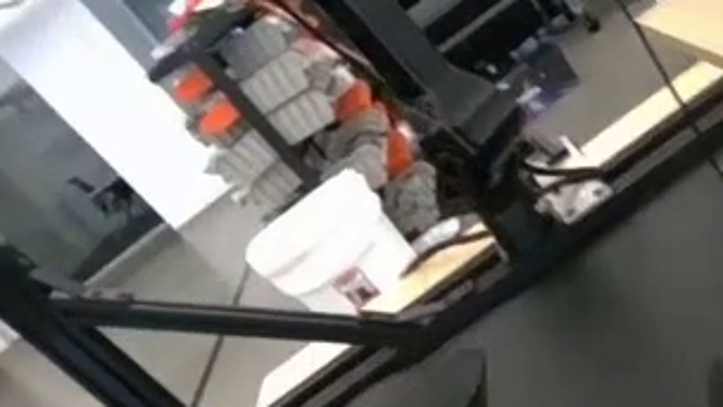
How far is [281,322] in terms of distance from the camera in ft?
2.243

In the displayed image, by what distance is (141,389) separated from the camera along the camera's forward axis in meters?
0.709

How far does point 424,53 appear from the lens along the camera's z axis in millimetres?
622

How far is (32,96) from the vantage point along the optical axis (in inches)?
186.39

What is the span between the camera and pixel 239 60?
8.779ft

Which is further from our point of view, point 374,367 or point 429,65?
point 374,367

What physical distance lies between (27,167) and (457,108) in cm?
460.5

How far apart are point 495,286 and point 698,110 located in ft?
0.787

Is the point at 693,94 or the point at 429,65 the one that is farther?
the point at 693,94

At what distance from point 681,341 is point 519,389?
131 mm

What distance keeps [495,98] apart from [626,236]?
6.15 inches

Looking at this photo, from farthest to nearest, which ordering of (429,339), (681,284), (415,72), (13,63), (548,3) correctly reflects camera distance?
(13,63), (548,3), (429,339), (415,72), (681,284)

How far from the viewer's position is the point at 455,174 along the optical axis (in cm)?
64.1

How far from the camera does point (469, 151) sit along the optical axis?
0.613m

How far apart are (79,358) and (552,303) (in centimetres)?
39.5

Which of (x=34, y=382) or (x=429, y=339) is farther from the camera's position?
(x=34, y=382)

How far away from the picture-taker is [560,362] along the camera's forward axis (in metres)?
0.532

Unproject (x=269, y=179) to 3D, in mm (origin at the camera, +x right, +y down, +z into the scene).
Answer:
(-296, -79, 2789)

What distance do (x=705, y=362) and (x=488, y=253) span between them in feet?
1.028

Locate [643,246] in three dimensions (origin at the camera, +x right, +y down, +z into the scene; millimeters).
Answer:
(222, 33, 578)

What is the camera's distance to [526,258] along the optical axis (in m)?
0.655

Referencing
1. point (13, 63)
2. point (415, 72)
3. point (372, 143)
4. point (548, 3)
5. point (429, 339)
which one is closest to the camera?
point (415, 72)

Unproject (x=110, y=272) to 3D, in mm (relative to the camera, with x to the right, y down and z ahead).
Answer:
(-1434, 416, 4921)
